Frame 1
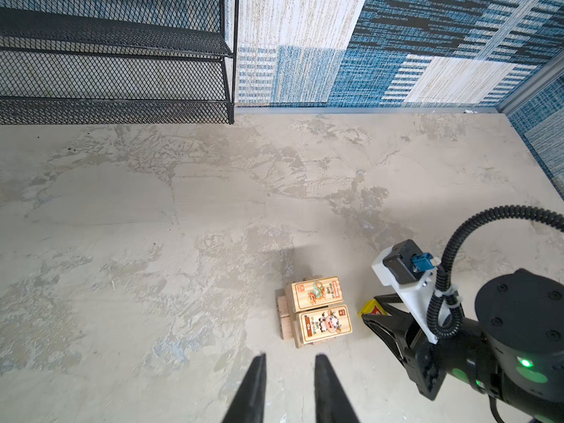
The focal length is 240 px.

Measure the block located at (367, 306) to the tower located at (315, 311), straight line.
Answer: 11.3 centimetres.
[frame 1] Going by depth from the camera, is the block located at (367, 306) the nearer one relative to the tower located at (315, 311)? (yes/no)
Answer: No.
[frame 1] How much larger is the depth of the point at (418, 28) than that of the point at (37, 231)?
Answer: 10.6 centimetres.
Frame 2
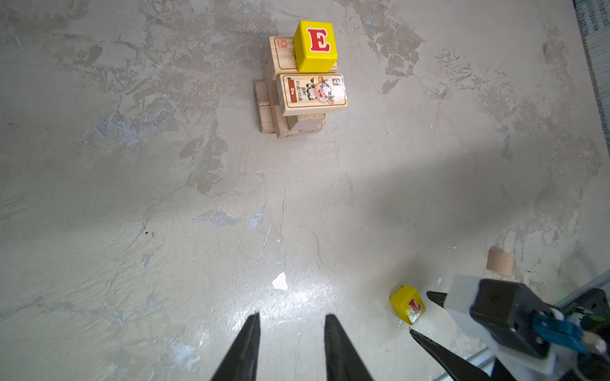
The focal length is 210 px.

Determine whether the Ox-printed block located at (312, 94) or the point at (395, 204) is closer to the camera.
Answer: The Ox-printed block located at (312, 94).
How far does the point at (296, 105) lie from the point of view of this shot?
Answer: 18.0 centimetres.
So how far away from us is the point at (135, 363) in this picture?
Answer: 19.4 centimetres.
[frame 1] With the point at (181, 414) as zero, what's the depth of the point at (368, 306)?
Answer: 6.7 centimetres.
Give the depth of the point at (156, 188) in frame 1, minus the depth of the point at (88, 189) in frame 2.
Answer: 18.3 centimetres.
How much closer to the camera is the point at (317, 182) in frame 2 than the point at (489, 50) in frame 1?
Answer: 25.1 centimetres.
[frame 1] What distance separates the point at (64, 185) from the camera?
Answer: 35.6 centimetres.
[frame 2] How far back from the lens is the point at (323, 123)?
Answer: 22.8 centimetres.
